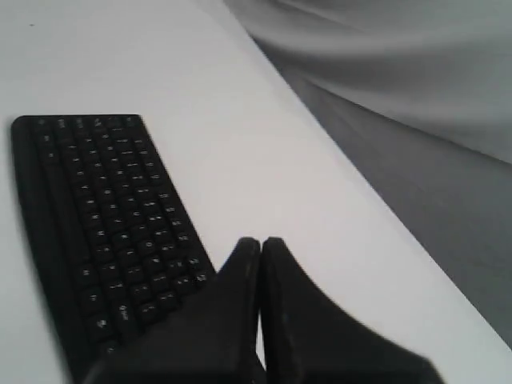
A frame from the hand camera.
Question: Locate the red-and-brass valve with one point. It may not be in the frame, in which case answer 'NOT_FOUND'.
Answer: NOT_FOUND

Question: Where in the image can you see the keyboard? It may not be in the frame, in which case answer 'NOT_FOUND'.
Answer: x=103, y=208

